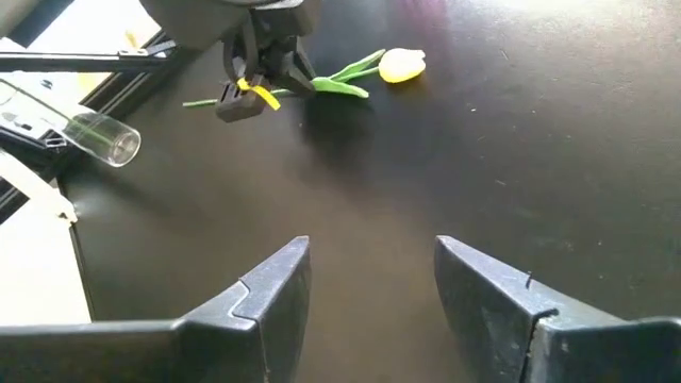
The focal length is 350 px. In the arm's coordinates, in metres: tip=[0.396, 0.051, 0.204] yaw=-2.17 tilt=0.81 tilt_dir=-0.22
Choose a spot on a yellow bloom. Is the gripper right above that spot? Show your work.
Yellow bloom: at (402, 64)
Spot straight below the gripper: (448, 301)
Gap right in the image: about -0.022 m
Gap up in the image: about 0.241 m
Image right, in the arm's axes = (cos(yaw), sin(yaw)) = (cos(-2.17), sin(-2.17)) = (-0.564, -0.826)
Image up, in the arm's axes = (-sin(yaw), cos(yaw)) = (0.826, -0.564)
Move = gap right * image right + gap up * image up = -0.022 * (-0.564, -0.826) + 0.241 * (0.826, -0.564) = (0.211, -0.118) m
Target = tip + move = (0.396, 0.051) + (0.211, -0.118) = (0.607, -0.067) m
Distance to move = sqrt(0.211^2 + (-0.118)^2) = 0.242 m
Lined up (within 0.02 m)? 0.242 >= 0.02, so no
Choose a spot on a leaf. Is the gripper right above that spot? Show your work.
Leaf: at (360, 65)
Spot straight below the gripper: (448, 301)
Gap right in the image: about -0.072 m
Gap up in the image: about 0.263 m
Image right, in the arm's axes = (cos(yaw), sin(yaw)) = (cos(-2.17), sin(-2.17)) = (-0.564, -0.826)
Image up, in the arm's axes = (-sin(yaw), cos(yaw)) = (0.826, -0.564)
Move = gap right * image right + gap up * image up = -0.072 * (-0.564, -0.826) + 0.263 * (0.826, -0.564) = (0.258, -0.089) m
Target = tip + move = (0.396, 0.051) + (0.258, -0.089) = (0.654, -0.038) m
Distance to move = sqrt(0.258^2 + (-0.089)^2) = 0.273 m
Lined up (within 0.02 m)? 0.273 >= 0.02, so no
